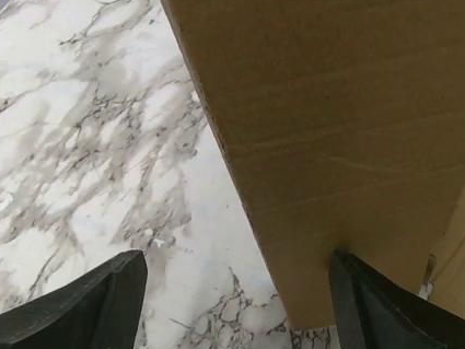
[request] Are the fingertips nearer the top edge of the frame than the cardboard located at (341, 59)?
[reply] No
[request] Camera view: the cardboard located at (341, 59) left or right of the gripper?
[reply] Right
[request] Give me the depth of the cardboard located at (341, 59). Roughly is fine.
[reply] 9 centimetres
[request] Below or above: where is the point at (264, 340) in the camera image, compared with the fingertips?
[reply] Below
